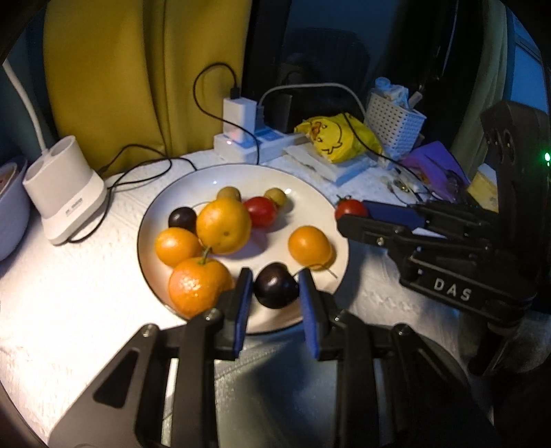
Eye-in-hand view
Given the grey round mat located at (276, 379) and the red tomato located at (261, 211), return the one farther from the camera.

red tomato

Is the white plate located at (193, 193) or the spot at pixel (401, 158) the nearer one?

white plate located at (193, 193)

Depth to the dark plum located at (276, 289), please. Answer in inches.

4.4

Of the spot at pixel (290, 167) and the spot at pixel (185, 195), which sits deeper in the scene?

spot at pixel (290, 167)

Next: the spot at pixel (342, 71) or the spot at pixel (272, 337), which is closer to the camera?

spot at pixel (272, 337)

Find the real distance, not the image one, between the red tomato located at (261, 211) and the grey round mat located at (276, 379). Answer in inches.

5.3

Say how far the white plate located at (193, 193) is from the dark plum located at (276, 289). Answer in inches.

5.5

